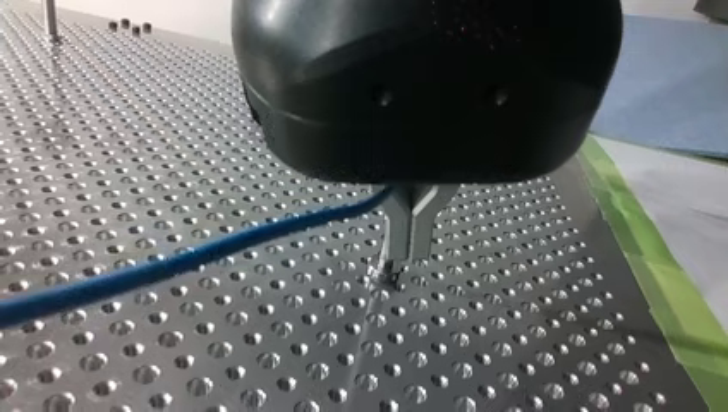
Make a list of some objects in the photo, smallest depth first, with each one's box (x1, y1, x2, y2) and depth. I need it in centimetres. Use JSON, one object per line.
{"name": "green tape", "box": [579, 137, 728, 412], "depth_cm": 28.8}
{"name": "blue sheet", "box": [592, 15, 728, 158], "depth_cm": 80.4}

